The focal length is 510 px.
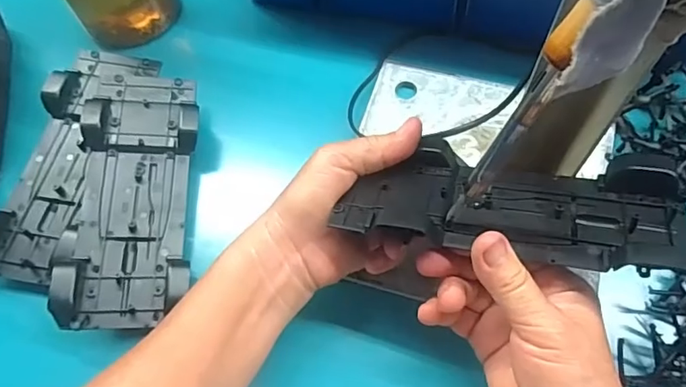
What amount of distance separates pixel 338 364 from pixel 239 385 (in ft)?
0.23

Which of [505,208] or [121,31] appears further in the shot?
[121,31]

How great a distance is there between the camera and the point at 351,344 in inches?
13.78

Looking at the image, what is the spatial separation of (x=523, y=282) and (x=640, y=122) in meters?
0.23

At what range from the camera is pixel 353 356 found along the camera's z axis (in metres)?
0.35

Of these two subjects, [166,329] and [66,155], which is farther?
[66,155]

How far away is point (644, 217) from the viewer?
275 mm

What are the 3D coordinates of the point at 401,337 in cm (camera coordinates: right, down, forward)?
(4.1, 9.8, 34.9)

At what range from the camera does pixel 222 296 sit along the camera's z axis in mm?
304

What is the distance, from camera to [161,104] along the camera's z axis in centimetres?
41.2

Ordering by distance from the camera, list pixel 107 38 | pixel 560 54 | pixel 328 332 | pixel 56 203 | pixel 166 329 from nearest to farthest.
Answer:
pixel 560 54 < pixel 166 329 < pixel 328 332 < pixel 56 203 < pixel 107 38

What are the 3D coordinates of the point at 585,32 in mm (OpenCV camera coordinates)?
(92, -61, 188)

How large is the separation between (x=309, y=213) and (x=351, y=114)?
0.14 m

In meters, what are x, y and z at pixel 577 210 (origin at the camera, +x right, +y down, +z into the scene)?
(0.136, 0.010, 0.287)

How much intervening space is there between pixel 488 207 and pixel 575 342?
0.280ft

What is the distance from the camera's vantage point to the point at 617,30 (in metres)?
0.18

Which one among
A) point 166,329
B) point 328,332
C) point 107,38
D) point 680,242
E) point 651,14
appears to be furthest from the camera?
point 107,38

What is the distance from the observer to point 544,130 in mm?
327

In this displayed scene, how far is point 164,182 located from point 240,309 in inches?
5.43

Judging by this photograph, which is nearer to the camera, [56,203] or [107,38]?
[56,203]

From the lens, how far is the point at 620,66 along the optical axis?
196 millimetres

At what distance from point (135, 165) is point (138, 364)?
0.16 m

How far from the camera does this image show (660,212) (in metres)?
0.28
